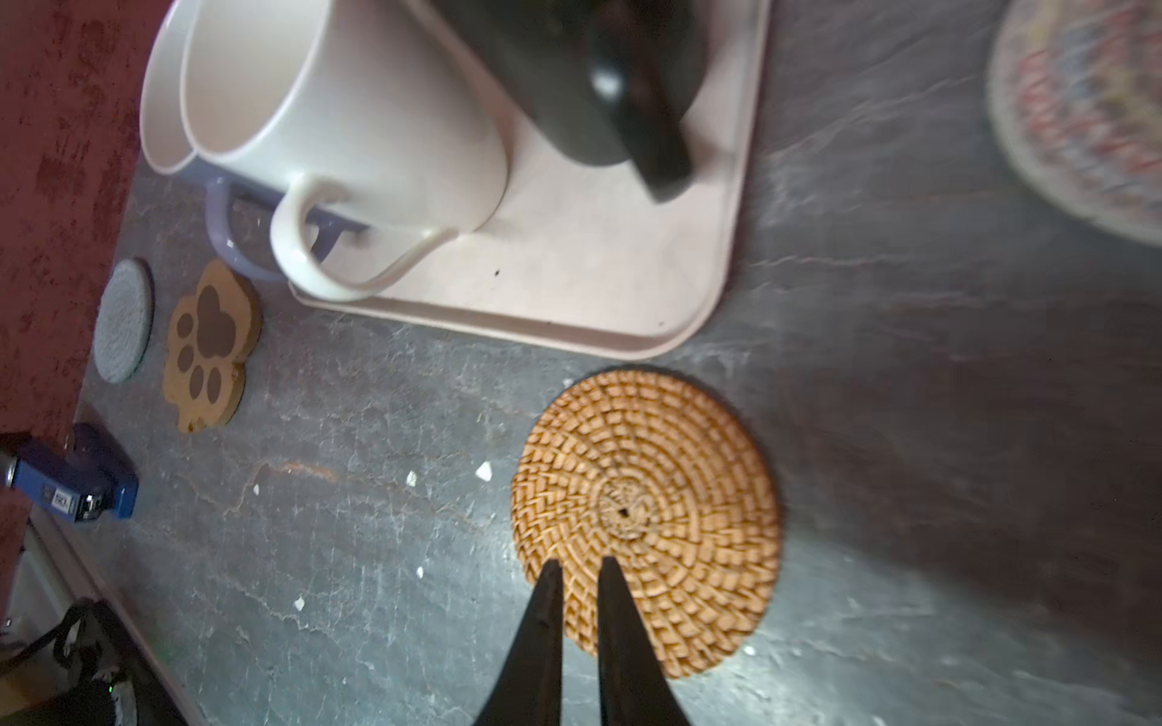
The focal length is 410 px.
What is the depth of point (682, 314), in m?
0.160
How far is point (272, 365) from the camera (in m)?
0.282
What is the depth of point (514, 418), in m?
0.193
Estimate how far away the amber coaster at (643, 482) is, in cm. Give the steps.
Physical size ~ 10.6 cm
Edge pixels: (513, 481), (778, 558)
Size in pixels = sqrt((778 - 513)**2 + (558 - 481)**2) = 276 px
Depth = focal length * physical size / size in pixels = 410 * 10.6 / 276 = 15.7 cm
